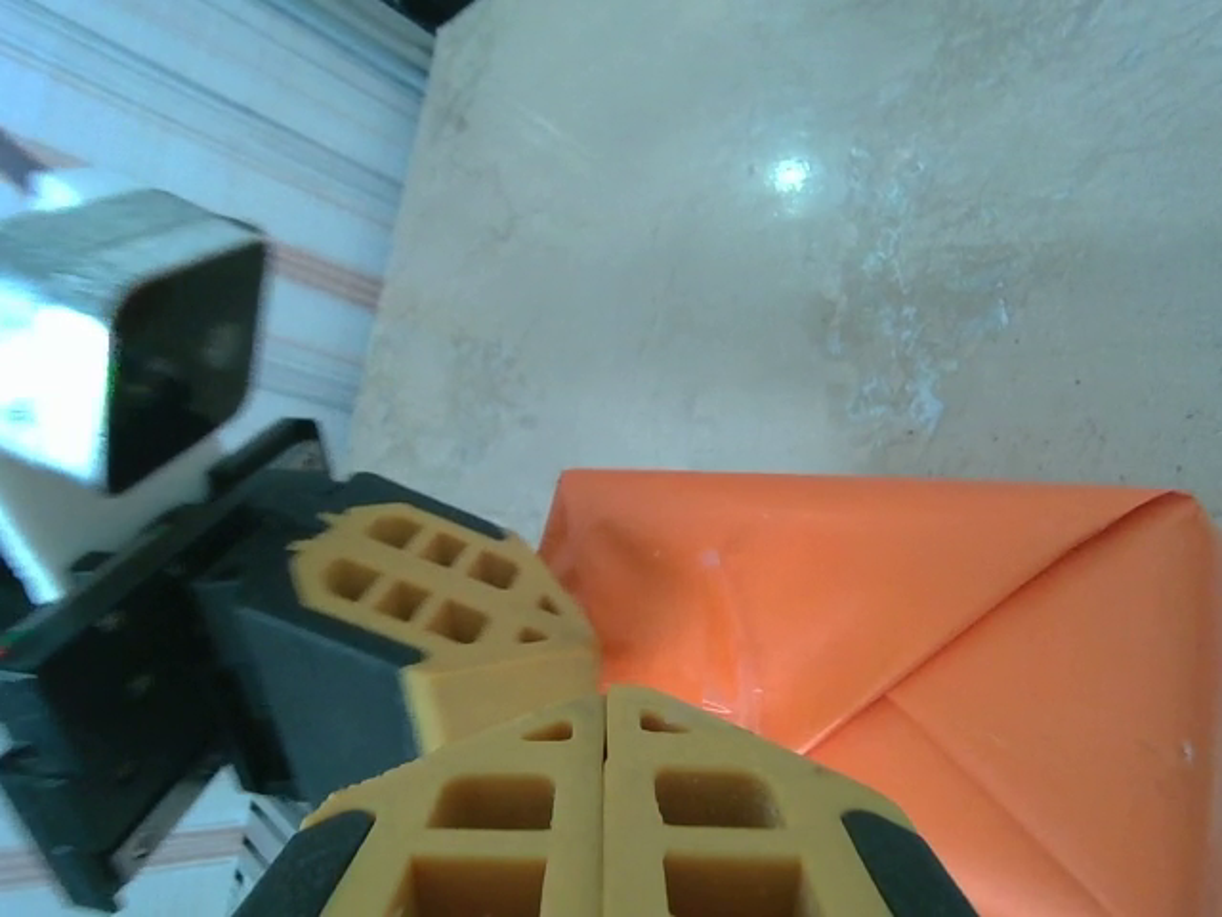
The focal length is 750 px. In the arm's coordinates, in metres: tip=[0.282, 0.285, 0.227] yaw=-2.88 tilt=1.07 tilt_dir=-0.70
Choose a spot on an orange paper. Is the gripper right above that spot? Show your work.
Orange paper: pixel (990, 650)
Where the gripper would land: (850, 724)
Error right in the picture ≈ 0.024 m
Error up in the picture ≈ 0.012 m
Picture right, in the arm's axes = (cos(yaw), sin(yaw)) = (cos(-2.88), sin(-2.88)) = (-0.966, -0.259)
Picture up, in the arm's axes = (-sin(yaw), cos(yaw)) = (0.259, -0.966)
Move = error right · picture right + error up · picture up = 0.024 · (-0.966, -0.259) + 0.012 · (0.259, -0.966) = (-0.020, -0.018) m
Goal = tip + move = (0.282, 0.285) + (-0.020, -0.018) = (0.262, 0.267) m
Length of the move = √((-0.020)² + (-0.018)²) = 0.027 m
Lined up (within 0.02 m)? 0.027 ≥ 0.02, so no
